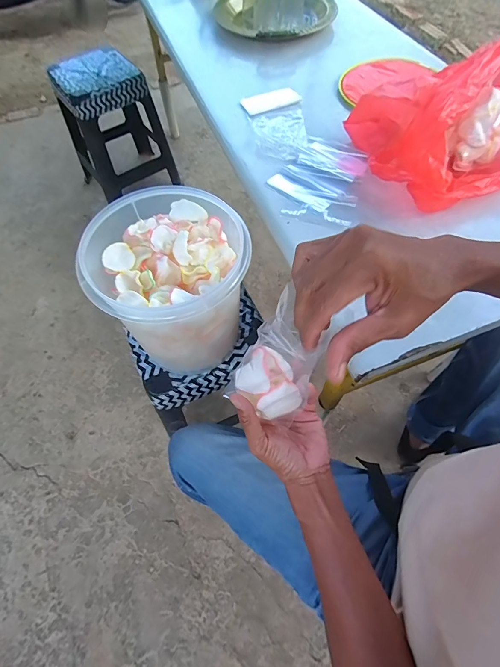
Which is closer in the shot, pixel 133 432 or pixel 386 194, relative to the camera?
pixel 386 194

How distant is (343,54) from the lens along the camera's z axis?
84.3cm

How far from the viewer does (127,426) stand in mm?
1070

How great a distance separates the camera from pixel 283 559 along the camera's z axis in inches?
17.94

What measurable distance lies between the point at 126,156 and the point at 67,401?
4.131ft

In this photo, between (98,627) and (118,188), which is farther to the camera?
(118,188)

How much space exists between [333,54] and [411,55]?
188 mm

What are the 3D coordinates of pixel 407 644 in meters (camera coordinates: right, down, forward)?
(0.147, 0.291, 0.313)

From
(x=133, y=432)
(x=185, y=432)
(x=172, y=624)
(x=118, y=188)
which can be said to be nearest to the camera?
(x=185, y=432)

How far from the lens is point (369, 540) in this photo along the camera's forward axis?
433mm

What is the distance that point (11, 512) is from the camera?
94.3 cm

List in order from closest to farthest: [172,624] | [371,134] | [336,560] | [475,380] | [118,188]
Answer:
[336,560]
[371,134]
[475,380]
[172,624]
[118,188]

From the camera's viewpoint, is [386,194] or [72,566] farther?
[72,566]

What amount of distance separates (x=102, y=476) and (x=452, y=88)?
1.19 m

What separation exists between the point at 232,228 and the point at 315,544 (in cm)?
43.8

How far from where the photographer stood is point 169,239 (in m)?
0.54

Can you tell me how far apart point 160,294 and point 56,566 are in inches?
33.95

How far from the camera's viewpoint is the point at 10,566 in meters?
0.89

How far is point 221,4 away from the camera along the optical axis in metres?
0.93

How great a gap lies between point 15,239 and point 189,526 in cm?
136.3

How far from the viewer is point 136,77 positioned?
1228mm

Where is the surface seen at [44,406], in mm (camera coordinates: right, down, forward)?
(-670, 239, 1092)

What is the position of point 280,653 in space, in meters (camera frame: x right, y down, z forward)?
(0.073, 0.774, 0.808)
